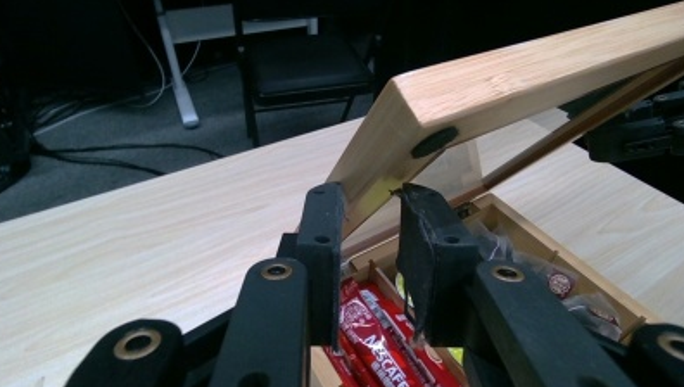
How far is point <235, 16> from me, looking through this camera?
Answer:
0.994 meters
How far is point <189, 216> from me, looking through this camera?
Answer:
0.426 meters
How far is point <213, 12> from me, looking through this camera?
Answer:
1.930 meters
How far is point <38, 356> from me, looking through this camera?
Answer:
0.302 meters
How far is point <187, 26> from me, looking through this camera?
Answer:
1.768 meters
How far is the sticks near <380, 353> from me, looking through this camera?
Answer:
0.232 meters
